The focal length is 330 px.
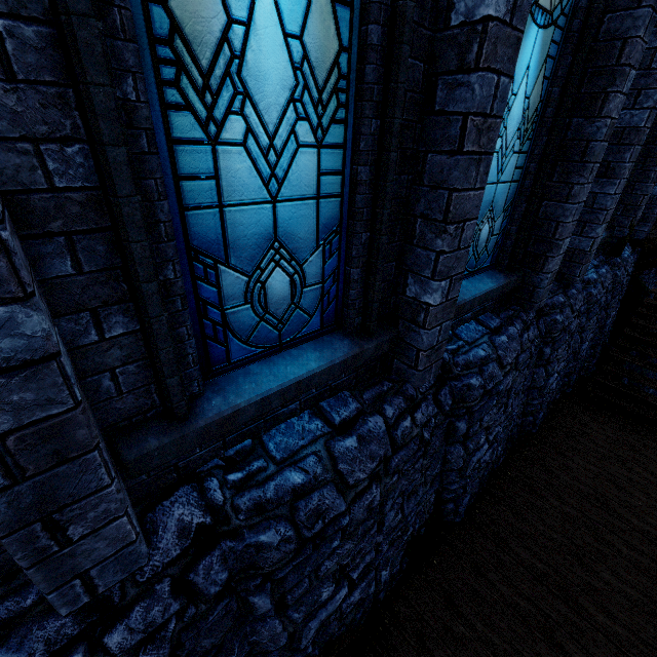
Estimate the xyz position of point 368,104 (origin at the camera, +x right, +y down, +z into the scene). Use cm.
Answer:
(26, -148, 216)

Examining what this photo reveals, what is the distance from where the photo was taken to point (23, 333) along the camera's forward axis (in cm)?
112

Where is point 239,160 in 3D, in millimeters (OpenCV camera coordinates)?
(-500, -945, 1849)

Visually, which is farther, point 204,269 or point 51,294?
point 204,269

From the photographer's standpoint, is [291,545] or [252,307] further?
[291,545]

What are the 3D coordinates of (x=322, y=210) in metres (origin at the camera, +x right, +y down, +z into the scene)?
(-0.04, -0.84, 2.36)

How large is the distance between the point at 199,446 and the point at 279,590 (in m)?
1.52

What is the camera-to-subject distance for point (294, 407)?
115 inches

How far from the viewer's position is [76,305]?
61.4 inches

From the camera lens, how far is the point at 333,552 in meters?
3.10

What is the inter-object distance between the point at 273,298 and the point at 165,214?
92 cm

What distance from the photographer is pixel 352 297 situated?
2844mm

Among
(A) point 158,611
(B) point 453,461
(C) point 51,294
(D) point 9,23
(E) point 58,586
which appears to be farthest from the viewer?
(B) point 453,461

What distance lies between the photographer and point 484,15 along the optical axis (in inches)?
80.2

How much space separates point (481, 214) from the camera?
387cm

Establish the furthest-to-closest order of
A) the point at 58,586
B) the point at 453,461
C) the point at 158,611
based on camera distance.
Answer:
1. the point at 453,461
2. the point at 158,611
3. the point at 58,586

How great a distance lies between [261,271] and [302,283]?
0.38 meters

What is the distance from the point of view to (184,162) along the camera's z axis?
5.50ft

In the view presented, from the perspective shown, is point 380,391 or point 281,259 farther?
point 380,391

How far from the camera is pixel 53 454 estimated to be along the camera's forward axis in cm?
135

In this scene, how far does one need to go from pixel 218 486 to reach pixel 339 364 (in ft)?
4.30

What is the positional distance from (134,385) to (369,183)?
2.07m

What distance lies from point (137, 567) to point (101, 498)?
0.65m
